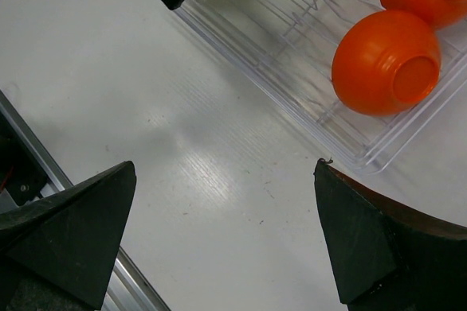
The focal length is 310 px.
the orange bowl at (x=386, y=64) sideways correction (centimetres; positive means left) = -14
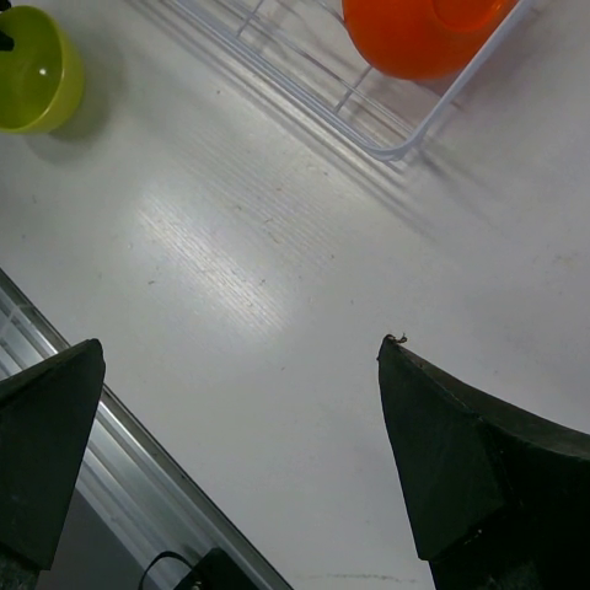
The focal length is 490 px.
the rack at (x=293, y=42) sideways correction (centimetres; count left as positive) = -3
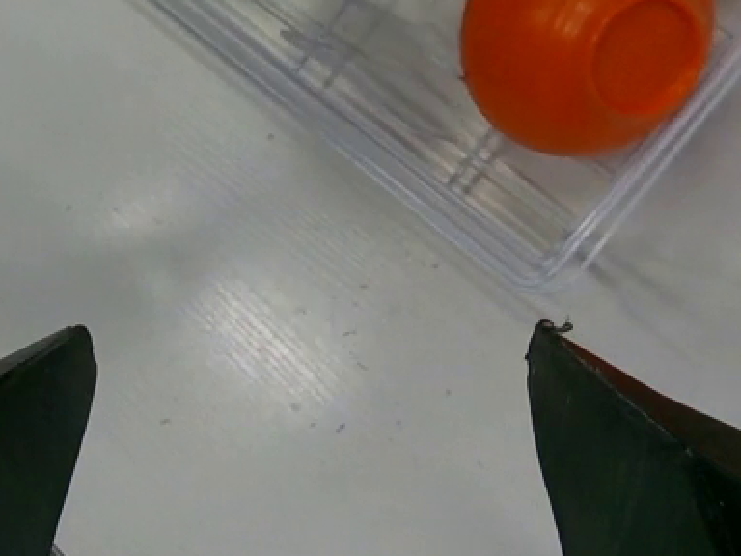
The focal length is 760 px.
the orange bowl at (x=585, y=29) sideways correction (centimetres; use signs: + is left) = -10
